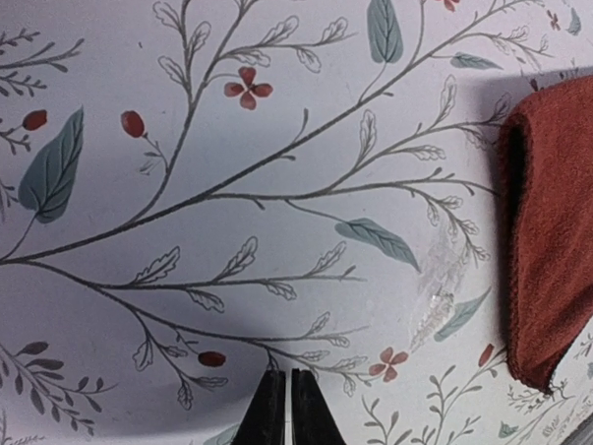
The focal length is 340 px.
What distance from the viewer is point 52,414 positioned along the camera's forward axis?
82mm

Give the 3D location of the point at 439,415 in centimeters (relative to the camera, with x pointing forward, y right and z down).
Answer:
(12.5, 6.4, 8.7)

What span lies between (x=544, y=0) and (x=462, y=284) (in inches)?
6.05

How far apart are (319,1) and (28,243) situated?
114 millimetres

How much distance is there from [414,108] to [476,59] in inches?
1.57

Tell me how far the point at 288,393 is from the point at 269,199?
0.064 meters

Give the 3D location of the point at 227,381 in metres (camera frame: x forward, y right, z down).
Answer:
(0.097, -0.021, 0.050)

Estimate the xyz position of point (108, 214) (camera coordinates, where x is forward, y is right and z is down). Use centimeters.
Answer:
(8.1, -5.1, -0.2)

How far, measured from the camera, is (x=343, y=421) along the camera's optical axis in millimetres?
111

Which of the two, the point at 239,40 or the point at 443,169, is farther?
the point at 443,169

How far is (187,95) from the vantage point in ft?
0.271

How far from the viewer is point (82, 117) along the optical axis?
0.248 feet

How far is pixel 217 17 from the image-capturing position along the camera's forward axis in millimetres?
81

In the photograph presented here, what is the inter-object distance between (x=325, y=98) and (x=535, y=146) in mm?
74

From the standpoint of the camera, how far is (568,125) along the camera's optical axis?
0.379 feet

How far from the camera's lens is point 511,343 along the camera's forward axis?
0.386ft

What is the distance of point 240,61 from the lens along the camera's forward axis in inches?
3.34

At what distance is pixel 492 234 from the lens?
0.384 feet

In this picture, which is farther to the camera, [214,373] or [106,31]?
[214,373]

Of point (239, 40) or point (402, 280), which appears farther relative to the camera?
point (402, 280)
